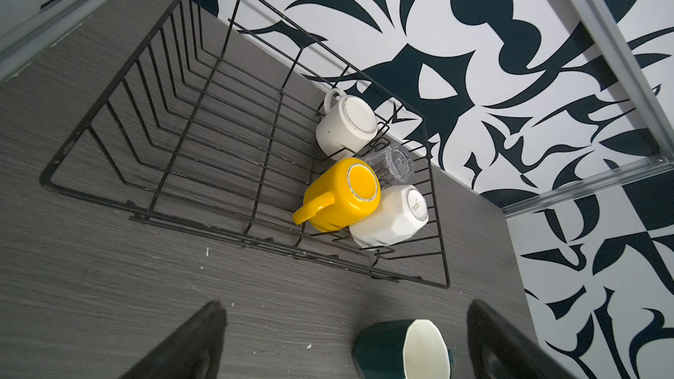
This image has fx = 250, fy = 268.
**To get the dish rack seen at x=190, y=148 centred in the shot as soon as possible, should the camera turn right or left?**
left

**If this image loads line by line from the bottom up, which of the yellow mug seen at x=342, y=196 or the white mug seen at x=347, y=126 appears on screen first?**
the yellow mug

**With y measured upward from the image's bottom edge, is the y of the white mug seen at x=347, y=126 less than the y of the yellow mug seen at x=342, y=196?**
no

